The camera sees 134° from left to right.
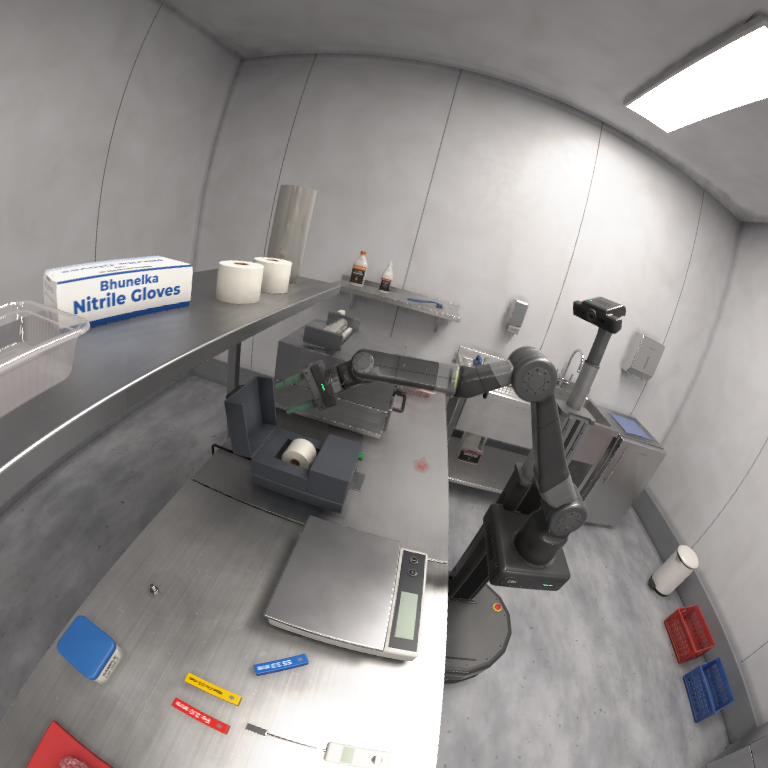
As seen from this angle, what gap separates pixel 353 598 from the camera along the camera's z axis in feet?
1.762

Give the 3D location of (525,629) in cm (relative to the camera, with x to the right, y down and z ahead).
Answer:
(78.2, 135.6, 133.8)

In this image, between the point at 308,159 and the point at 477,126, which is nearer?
the point at 477,126

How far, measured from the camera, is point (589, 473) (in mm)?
2010

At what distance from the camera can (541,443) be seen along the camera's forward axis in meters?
0.680

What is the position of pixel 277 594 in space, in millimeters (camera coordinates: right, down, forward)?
(-198, 392, 502)

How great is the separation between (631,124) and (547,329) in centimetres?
182.7

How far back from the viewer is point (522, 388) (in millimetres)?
630

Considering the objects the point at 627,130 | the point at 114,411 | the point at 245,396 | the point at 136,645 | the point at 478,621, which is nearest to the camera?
the point at 114,411

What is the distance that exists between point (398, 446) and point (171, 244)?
2421mm

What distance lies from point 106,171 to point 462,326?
8.947 ft

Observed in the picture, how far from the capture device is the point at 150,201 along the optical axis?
1686mm

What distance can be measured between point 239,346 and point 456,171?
1.946 metres

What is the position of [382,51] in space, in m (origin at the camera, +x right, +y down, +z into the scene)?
(-0.011, -2.460, 1.534)

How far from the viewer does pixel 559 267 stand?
207.8cm

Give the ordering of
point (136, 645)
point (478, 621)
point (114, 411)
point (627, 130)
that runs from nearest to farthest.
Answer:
1. point (114, 411)
2. point (136, 645)
3. point (478, 621)
4. point (627, 130)

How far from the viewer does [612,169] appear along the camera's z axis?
168.2cm

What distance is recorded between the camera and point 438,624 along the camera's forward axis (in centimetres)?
56.8

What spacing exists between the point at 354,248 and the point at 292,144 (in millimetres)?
1015

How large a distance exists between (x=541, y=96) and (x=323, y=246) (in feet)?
6.849

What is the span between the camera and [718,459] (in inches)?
64.52

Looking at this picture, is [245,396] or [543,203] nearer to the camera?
[245,396]

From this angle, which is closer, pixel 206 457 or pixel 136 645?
pixel 136 645
